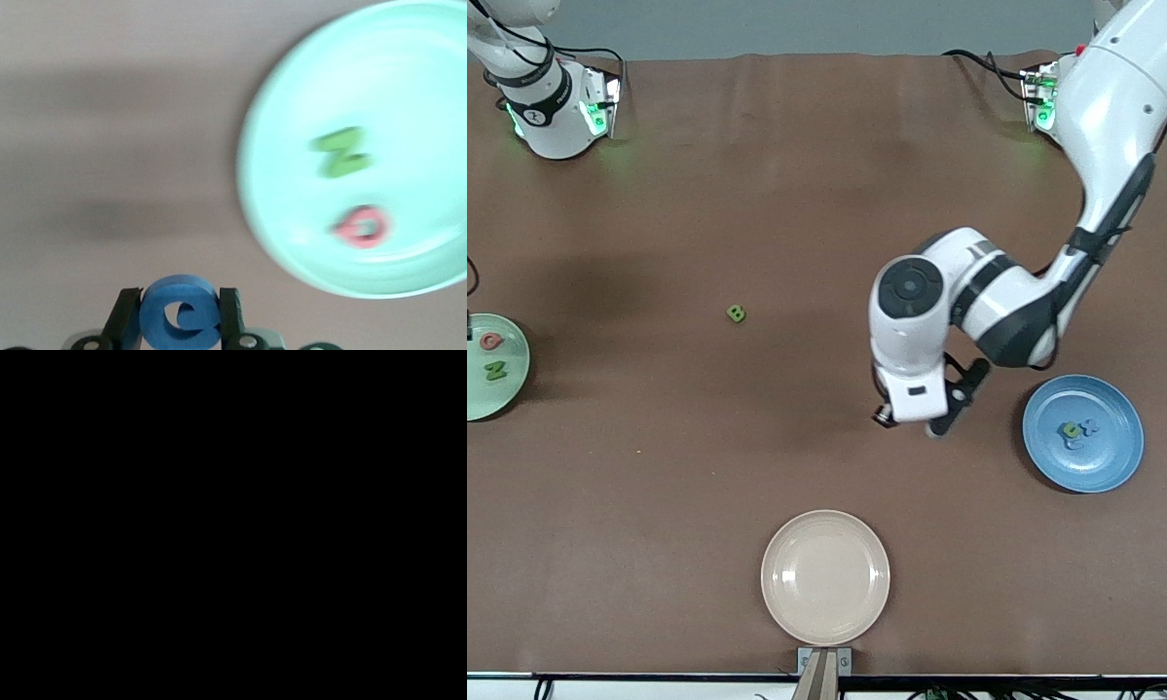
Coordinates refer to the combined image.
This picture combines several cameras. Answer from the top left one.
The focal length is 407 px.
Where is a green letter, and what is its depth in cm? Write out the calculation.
Location: (341, 152)
Endpoints: (334, 132), (349, 173)
Size in the image = sqrt((349 - 334)^2 + (173 - 132)^2) = 44 px
Physical size ≈ 3.0 cm
Depth = focal length * physical size / size in the image = 407 * 3.0 / 44 = 27.8 cm
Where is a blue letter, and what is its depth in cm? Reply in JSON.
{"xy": [179, 314], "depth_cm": 14.8}
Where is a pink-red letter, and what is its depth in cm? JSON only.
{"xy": [360, 225], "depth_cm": 28.8}
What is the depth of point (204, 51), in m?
0.26
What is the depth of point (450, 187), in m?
0.28
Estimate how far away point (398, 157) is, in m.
0.28
